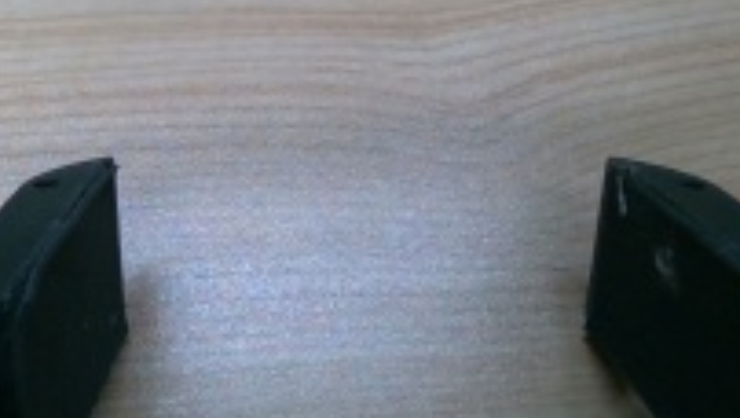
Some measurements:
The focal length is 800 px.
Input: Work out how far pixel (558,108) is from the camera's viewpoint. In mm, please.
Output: Somewhere near 126 mm.
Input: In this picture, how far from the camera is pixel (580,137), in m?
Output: Maybe 0.124 m.
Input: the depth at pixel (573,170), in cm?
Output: Maybe 12.1 cm.
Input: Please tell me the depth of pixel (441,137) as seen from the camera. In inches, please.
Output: Looks like 4.8 in.
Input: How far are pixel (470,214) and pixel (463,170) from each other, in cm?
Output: 0.7 cm or so.
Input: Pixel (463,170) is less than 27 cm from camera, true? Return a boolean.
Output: true
